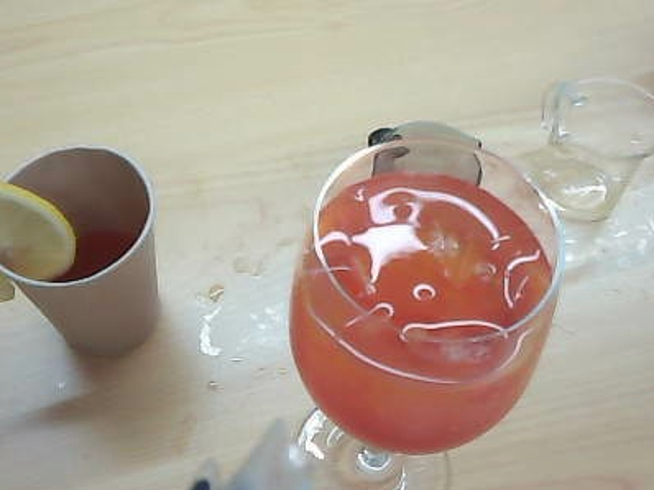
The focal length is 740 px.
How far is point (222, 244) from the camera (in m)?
0.43
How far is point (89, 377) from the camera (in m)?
0.38
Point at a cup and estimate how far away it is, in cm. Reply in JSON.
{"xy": [607, 124], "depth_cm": 48.2}
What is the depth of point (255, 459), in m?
0.36
